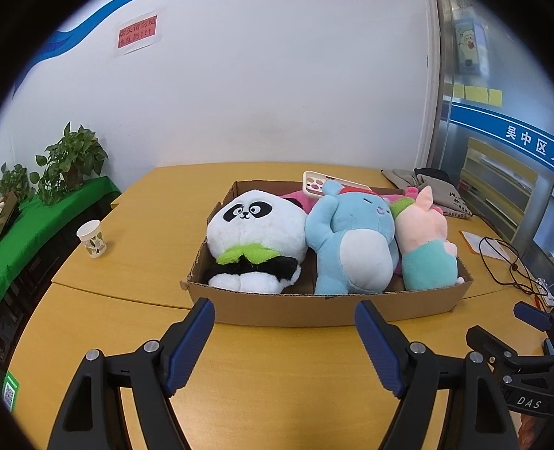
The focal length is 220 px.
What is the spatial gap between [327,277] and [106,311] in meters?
0.374

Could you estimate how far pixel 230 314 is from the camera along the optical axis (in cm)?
27.2

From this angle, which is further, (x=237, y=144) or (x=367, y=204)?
(x=237, y=144)

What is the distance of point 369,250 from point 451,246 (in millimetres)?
154

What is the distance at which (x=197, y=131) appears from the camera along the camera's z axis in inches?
34.96

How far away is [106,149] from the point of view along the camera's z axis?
0.892m

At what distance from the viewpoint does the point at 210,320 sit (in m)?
0.106

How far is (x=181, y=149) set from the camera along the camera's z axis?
0.928 metres

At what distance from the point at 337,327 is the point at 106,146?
129.4 cm

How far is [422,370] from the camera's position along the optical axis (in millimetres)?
56

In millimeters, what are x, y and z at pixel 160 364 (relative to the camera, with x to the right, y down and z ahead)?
(-46, 53, 66)

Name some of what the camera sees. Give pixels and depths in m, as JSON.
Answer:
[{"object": "pink pig plush", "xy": [423, 242], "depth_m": 0.290}, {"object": "open cardboard box", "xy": [319, 310], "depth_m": 0.260}, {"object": "panda plush", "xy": [257, 239], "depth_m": 0.296}, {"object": "blue plush", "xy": [350, 242], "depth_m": 0.282}, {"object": "yellow worktop", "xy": [144, 264], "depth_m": 0.391}]

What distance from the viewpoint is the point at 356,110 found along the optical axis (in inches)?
32.69

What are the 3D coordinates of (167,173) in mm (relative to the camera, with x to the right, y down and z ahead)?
(-477, -231, 875)

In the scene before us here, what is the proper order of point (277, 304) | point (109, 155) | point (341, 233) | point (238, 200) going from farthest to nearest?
point (109, 155)
point (238, 200)
point (341, 233)
point (277, 304)

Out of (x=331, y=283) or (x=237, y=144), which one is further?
(x=237, y=144)

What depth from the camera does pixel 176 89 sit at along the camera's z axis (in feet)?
2.543

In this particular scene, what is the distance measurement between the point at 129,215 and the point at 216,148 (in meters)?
0.511
